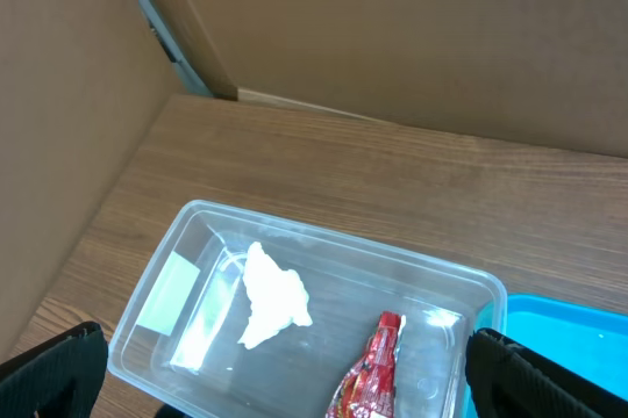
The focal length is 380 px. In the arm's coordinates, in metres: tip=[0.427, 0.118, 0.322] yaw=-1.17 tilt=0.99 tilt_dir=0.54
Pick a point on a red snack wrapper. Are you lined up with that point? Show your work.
Red snack wrapper: at (365, 390)
Going straight down, the gripper lands at: (353, 402)
Error right in the picture ≈ 0.012 m
Error up in the picture ≈ 0.009 m
Picture right, in the arm's axes = (cos(yaw), sin(yaw)) = (cos(-1.17), sin(-1.17)) = (0.390, -0.921)
Picture up, in the arm's axes = (-sin(yaw), cos(yaw)) = (0.921, 0.390)
Move = error right × picture right + error up × picture up = 0.012 × (0.390, -0.921) + 0.009 × (0.921, 0.390) = (0.013, -0.008) m
Goal = tip + move = (0.427, 0.118) + (0.013, -0.008) = (0.440, 0.110) m
Distance to move = √(0.013² + (-0.008)²) = 0.015 m
Lined up (within 0.02 m)? 0.015 < 0.02, so yes
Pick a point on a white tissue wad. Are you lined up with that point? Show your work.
White tissue wad: at (276, 290)
Going straight down, the gripper lands at: (353, 402)
Error right in the picture ≈ -0.071 m
Error up in the picture ≈ 0.104 m
Picture right, in the arm's axes = (cos(yaw), sin(yaw)) = (cos(-1.17), sin(-1.17)) = (0.390, -0.921)
Picture up, in the arm's axes = (-sin(yaw), cos(yaw)) = (0.921, 0.390)
Move = error right × picture right + error up × picture up = -0.071 × (0.390, -0.921) + 0.104 × (0.921, 0.390) = (0.068, 0.106) m
Goal = tip + move = (0.427, 0.118) + (0.068, 0.106) = (0.495, 0.224) m
Distance to move = √(0.068² + 0.106²) = 0.126 m
Lined up (within 0.02 m)? 0.126 ≥ 0.02, so no
